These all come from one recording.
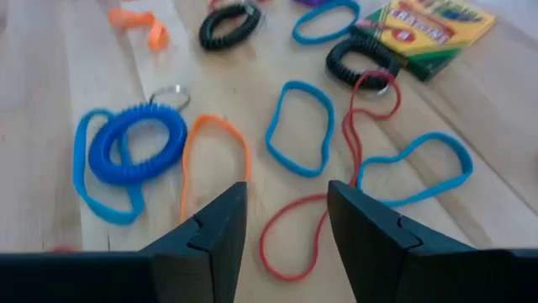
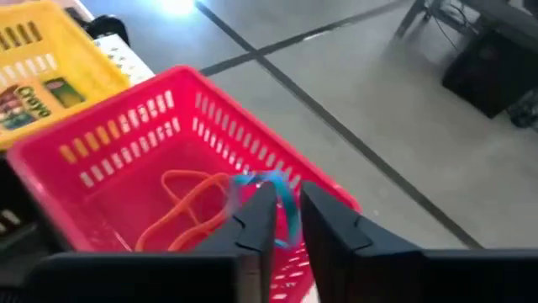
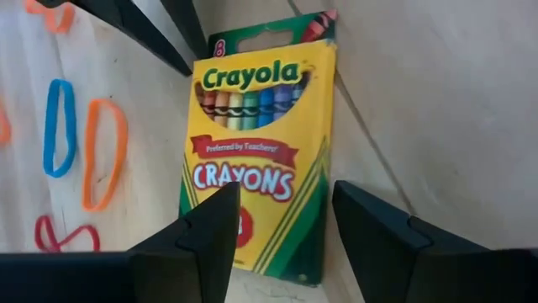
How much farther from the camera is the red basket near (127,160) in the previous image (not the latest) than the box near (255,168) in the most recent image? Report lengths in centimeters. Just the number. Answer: 7.0
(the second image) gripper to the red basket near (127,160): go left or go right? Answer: left
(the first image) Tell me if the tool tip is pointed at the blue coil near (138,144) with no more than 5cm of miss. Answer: No
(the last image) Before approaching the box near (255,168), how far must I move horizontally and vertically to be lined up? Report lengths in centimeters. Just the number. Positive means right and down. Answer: -1.5, -0.6
